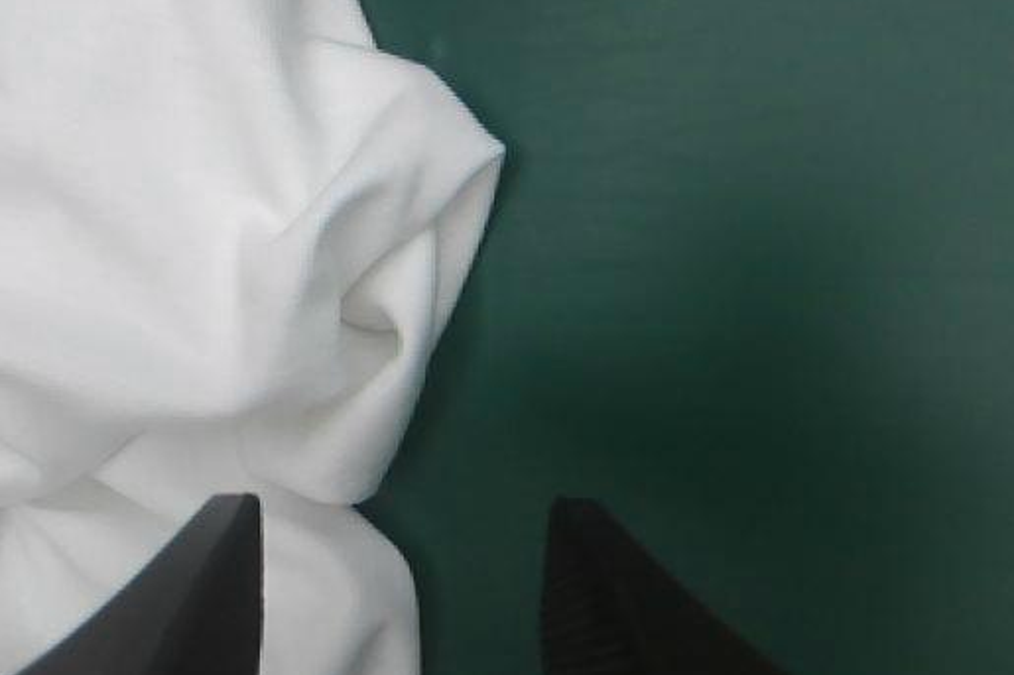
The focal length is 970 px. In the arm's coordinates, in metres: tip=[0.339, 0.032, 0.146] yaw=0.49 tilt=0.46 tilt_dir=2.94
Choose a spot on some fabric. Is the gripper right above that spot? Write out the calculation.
Fabric: at (121, 229)
Where the gripper would land: (528, 451)
Error right in the image ≈ -0.067 m
Error up in the image ≈ 0.042 m
Image right, in the arm's axes = (cos(yaw), sin(yaw)) = (cos(0.49), sin(0.49)) = (0.882, 0.471)
Image up, in the arm's axes = (-sin(yaw), cos(yaw)) = (-0.471, 0.882)
Move = error right · image right + error up · image up = -0.067 · (0.882, 0.471) + 0.042 · (-0.471, 0.882) = (-0.079, 0.005) m
Goal = tip + move = (0.339, 0.032) + (-0.079, 0.005) = (0.260, 0.037) m
Length of the move = √((-0.079)² + 0.005²) = 0.079 m
Lined up (within 0.02 m)? 0.079 ≥ 0.02, so no
